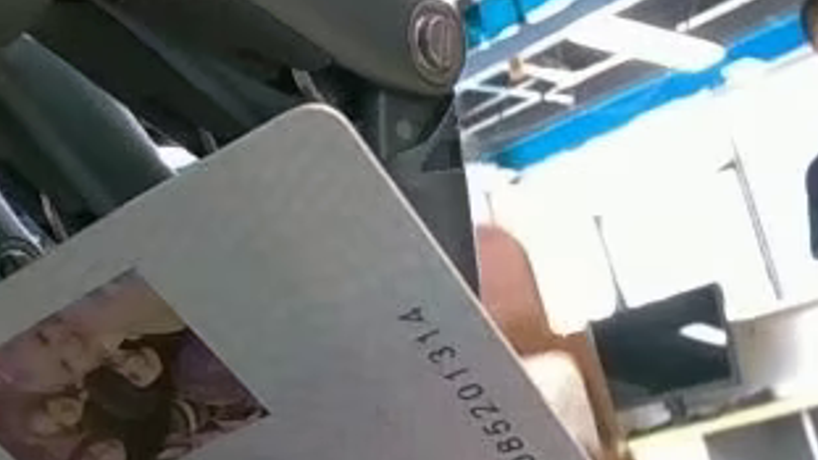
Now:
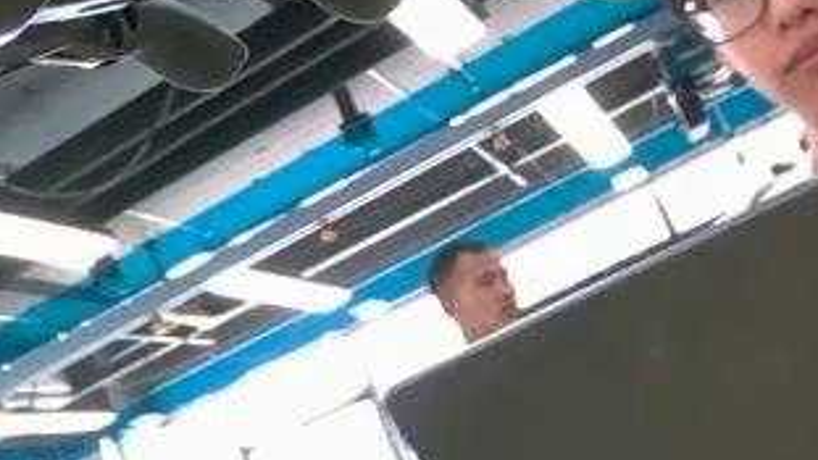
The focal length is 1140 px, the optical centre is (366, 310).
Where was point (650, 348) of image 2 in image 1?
out of view
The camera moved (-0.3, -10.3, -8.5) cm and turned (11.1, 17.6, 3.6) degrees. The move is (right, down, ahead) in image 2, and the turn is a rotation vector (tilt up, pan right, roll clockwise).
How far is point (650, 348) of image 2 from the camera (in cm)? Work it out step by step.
Match in image 1: out of view, so can't triangulate
Estimated depth ≈ 28.9 cm
